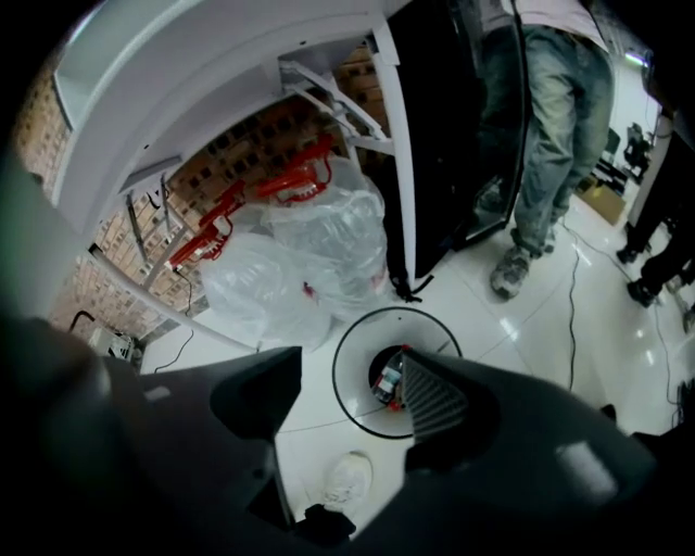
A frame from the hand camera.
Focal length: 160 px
The range from the camera to the black cabinet at [445, 131] is 12.5 in.
Straight-line distance, the black cabinet at [445, 131] to the point at [295, 276]: 22.3 in.
Measured in 3D, the distance from the point at [252, 310] to the point at [306, 342] is 9.9 in.
Along the camera's viewing axis, the point at [295, 276] is 16.8 in out.
From the viewpoint of this photo, the point at [362, 127] is 20.6 in away.
From the lens, the point at [306, 342] is about 20.3 in away.
Of the point at [355, 312] and the point at [252, 310], the one farther from the camera is the point at [355, 312].
